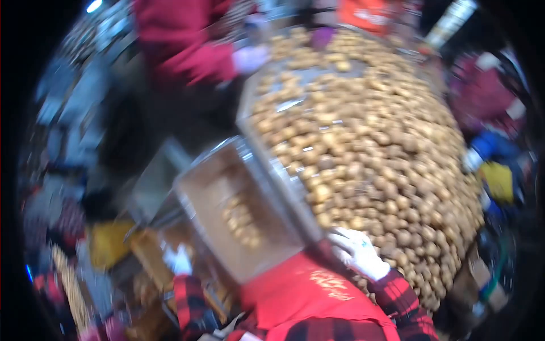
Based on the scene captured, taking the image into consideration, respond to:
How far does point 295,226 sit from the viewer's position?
0.521 m

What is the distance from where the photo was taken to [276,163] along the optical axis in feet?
1.634

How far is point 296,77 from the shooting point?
0.550 meters

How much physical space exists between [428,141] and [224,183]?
80.8cm

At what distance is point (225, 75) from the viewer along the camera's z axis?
420mm

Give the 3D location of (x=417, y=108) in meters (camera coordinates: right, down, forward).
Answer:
(0.492, -0.299, 0.449)

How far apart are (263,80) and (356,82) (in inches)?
13.95

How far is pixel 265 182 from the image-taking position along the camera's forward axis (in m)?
0.509

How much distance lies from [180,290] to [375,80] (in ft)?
3.217

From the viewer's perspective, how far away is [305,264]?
0.448 meters

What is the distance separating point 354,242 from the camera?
0.391m

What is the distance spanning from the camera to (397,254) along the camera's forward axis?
0.449m

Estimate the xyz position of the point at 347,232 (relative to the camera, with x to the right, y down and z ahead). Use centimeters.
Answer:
(15.9, 10.8, 41.1)

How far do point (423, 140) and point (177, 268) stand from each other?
86.1cm

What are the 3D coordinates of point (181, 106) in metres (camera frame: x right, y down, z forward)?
(-0.632, -0.514, 0.860)

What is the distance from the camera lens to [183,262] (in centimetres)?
44.3

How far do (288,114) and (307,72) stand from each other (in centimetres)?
21.8
